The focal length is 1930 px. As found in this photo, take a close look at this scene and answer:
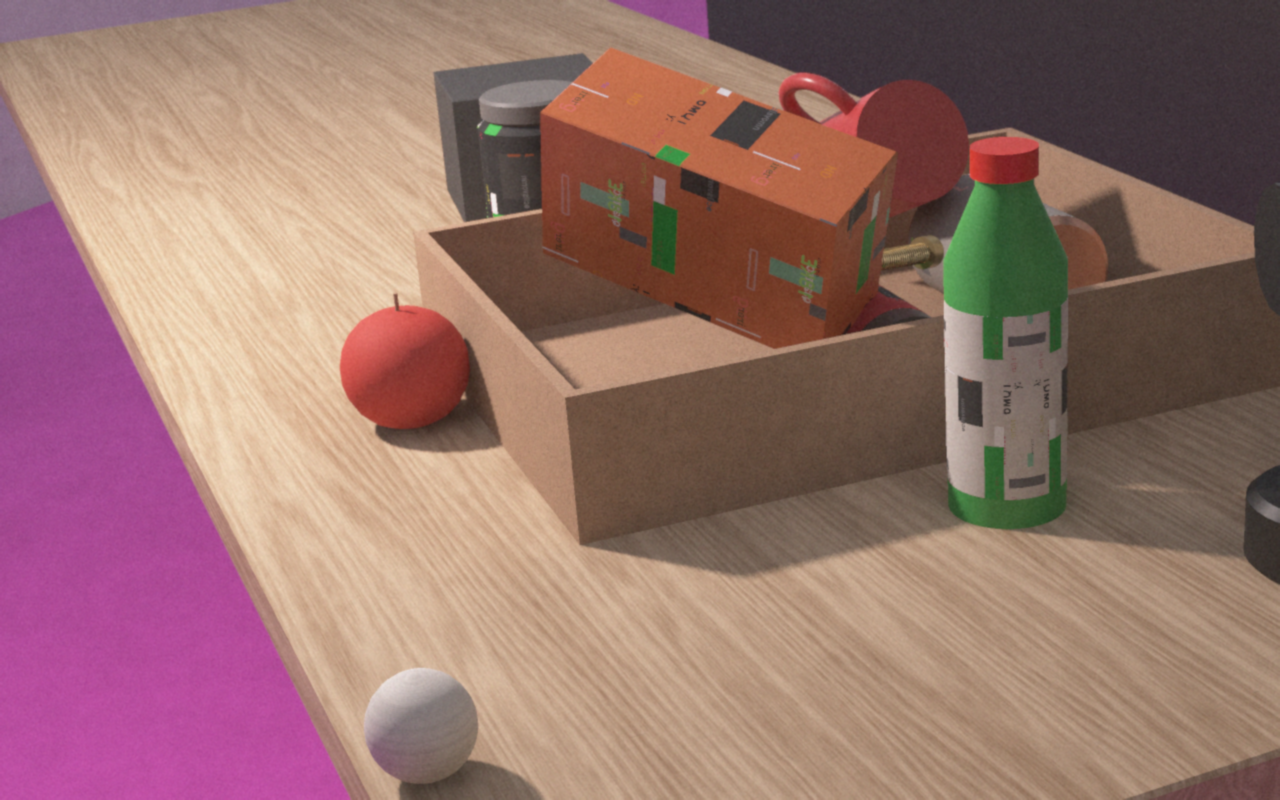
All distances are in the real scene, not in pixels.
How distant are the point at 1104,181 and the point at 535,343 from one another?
1.156 feet

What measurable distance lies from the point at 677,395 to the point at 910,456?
0.132 meters

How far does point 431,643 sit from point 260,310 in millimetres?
493

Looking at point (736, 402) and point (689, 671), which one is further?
point (736, 402)

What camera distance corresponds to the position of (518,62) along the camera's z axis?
4.837 ft

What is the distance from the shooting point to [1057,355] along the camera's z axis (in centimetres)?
86.4

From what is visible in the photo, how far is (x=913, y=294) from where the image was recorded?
1188 mm

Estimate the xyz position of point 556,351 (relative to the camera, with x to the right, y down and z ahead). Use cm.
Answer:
(-4.9, -2.9, 114.4)

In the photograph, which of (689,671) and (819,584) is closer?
(689,671)

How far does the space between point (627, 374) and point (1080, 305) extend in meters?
0.268

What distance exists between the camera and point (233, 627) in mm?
2194

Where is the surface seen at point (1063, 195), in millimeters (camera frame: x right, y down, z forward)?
(262, -127, 1197)

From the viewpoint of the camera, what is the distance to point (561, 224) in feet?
3.340

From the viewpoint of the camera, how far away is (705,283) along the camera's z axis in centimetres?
98.8

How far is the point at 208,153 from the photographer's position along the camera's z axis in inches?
66.07

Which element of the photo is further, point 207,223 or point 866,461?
point 207,223

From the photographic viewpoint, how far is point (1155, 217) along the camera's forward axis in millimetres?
1105

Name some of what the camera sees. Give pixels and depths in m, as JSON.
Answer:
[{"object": "box", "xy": [714, 201], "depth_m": 0.948}, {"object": "ball", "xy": [421, 726], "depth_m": 0.706}]
